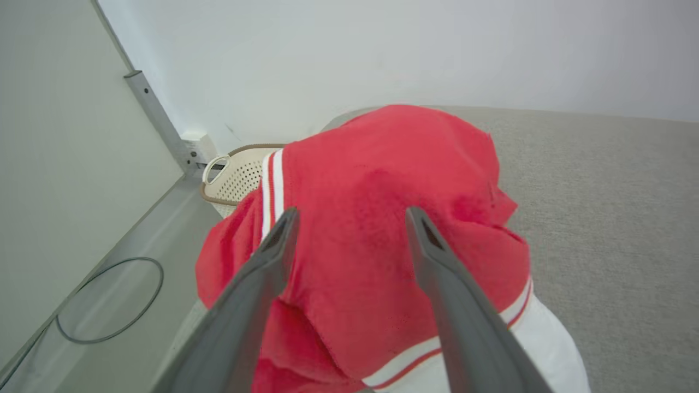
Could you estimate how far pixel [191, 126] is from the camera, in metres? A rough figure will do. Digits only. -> 0.75
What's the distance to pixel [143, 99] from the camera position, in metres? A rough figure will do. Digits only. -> 0.60
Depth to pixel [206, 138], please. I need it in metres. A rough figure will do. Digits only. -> 0.75
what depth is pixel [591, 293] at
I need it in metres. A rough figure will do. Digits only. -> 0.15
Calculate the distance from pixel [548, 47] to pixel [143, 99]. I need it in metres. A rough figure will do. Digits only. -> 0.82
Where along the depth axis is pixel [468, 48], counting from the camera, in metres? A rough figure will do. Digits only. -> 0.46
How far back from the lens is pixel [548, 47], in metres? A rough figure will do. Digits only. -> 0.42
